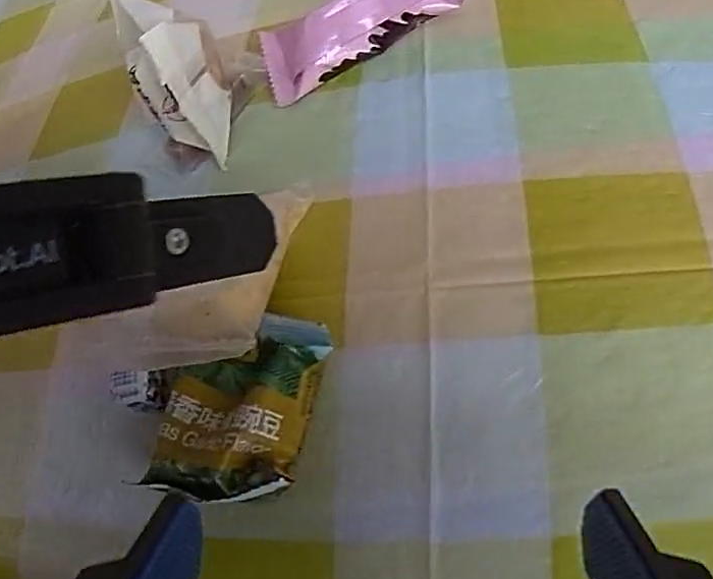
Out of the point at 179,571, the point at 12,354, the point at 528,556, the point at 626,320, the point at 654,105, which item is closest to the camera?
the point at 179,571

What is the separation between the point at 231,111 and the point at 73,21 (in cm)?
19.4

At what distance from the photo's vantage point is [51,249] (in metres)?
0.082

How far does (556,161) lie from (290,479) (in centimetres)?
13.1

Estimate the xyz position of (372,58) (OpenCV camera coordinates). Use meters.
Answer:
(0.006, -0.095, 0.245)

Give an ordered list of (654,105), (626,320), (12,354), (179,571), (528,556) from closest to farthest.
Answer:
(179,571) → (528,556) → (626,320) → (654,105) → (12,354)

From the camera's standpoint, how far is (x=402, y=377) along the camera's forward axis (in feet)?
0.576

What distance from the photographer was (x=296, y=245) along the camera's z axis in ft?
0.682

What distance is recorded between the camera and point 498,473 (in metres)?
0.155

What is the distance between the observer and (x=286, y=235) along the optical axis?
0.654 ft

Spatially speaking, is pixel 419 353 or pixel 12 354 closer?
pixel 419 353

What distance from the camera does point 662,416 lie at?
151 mm

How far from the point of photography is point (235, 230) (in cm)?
14.0

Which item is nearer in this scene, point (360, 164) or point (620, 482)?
point (620, 482)

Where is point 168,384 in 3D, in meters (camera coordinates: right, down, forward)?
(-0.055, 0.027, 0.176)

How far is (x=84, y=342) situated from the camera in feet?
0.701

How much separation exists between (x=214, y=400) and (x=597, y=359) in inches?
4.14

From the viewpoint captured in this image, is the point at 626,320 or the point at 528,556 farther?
the point at 626,320

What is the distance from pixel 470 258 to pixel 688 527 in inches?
3.96

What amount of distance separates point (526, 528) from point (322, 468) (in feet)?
0.190

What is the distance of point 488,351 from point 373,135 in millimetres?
94

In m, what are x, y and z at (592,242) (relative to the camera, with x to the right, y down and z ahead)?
(0.071, -0.015, 0.181)

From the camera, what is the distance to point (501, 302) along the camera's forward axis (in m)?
0.179
